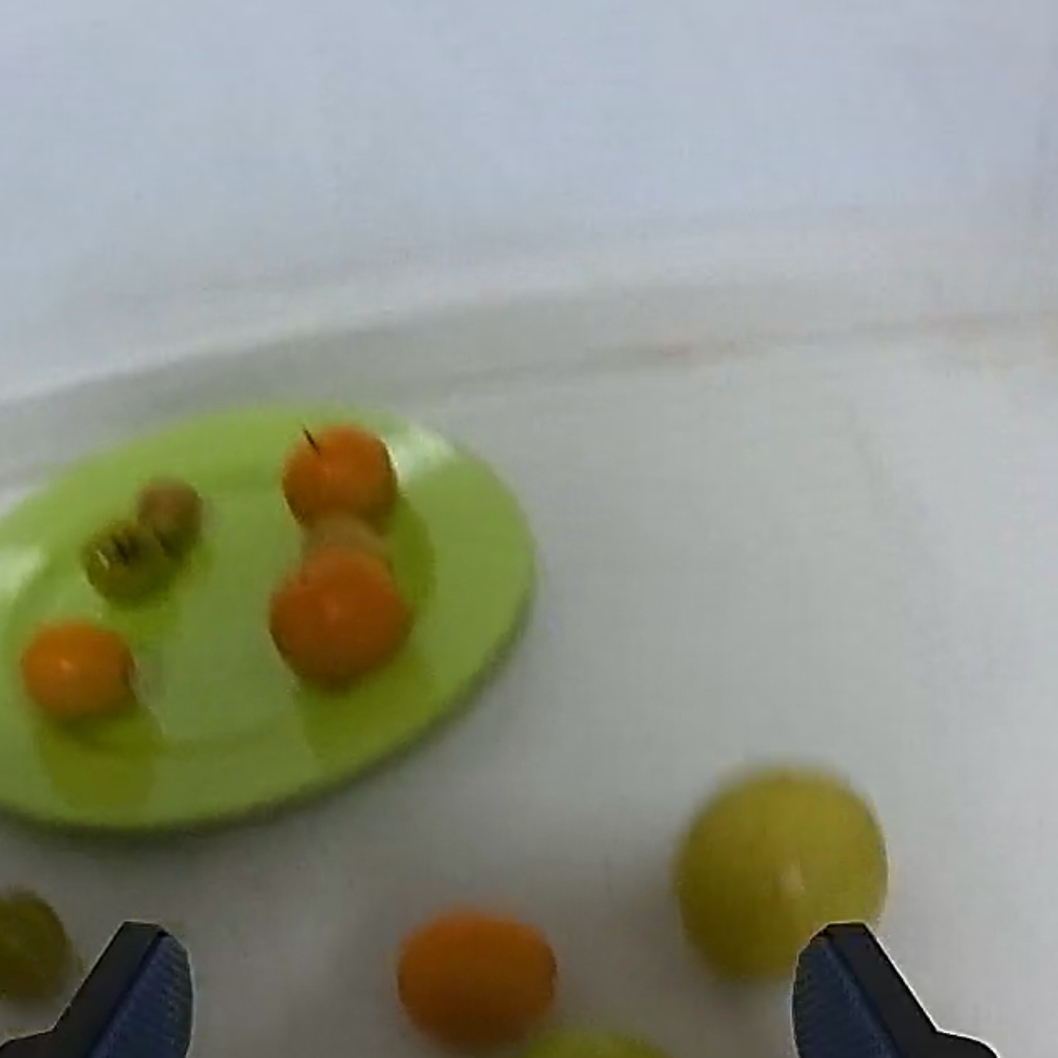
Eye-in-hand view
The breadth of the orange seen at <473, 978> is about 3.5 cm.
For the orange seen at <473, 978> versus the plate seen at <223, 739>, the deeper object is the plate.
